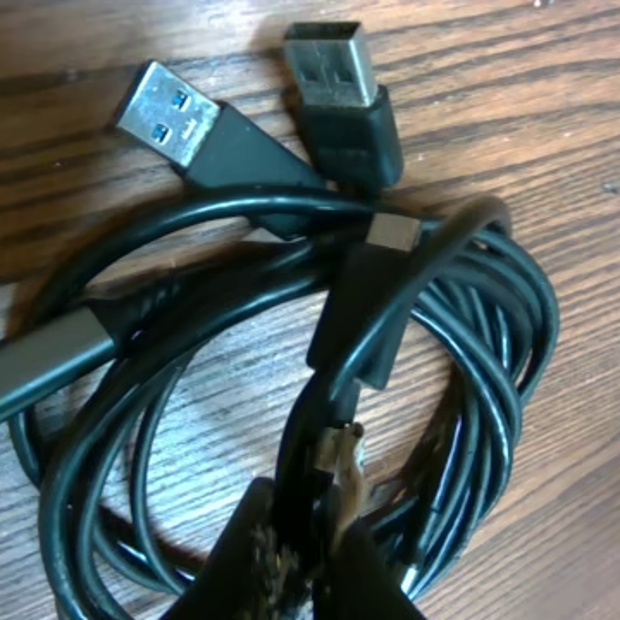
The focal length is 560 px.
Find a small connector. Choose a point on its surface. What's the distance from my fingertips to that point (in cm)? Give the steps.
Where the fingertips would meet: pixel (302, 509), depth ≈ 9.5 cm
Small connector: pixel (347, 114), depth ≈ 9.4 cm
Forward = object depth − fingertip depth = 9.4 − 9.5 = -0.1 cm
Right of the fingertips ≈ 0.7 cm
Down from the fingertips ≈ -6.7 cm
Straight-line distance = √(forward² + right² + down²) = √((-0.1)² + 0.7² + (-6.7)²) = 6.7 cm
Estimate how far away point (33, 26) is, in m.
0.081
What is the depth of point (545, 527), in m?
0.213
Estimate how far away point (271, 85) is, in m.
0.099
